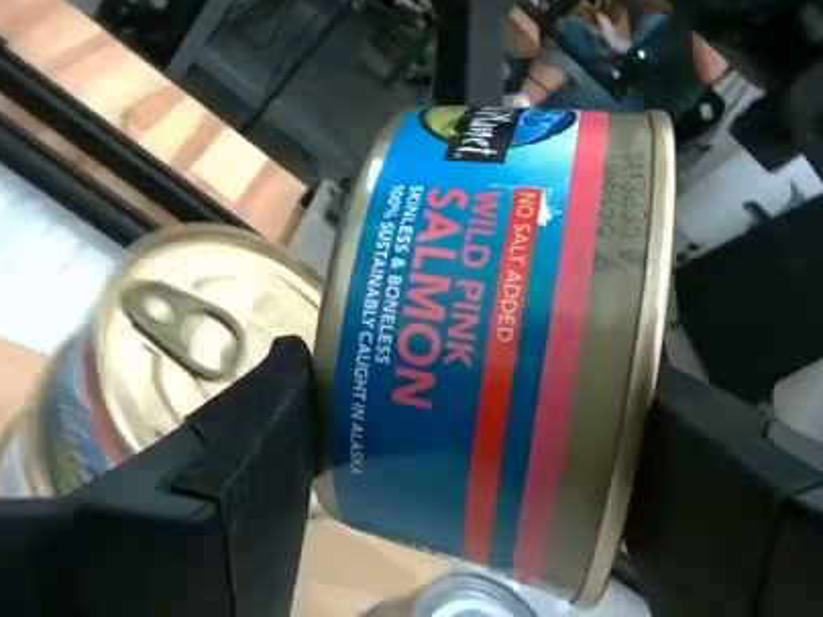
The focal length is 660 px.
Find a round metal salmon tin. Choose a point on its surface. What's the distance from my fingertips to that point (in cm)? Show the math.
Where the fingertips would meet: pixel (450, 372), depth ≈ 11.0 cm
Round metal salmon tin: pixel (496, 343), depth ≈ 8.3 cm
Ahead = object depth − fingertip depth = 8.3 − 11.0 = -2.7 cm
Right of the fingertips ≈ 0.3 cm
Down from the fingertips ≈ -0.8 cm
Straight-line distance = √(ahead² + right² + down²) = √((-2.7)² + 0.3² + (-0.8)²) = 2.8 cm
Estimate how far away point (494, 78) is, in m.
0.452
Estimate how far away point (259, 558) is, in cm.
6.9
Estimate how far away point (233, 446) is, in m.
0.068
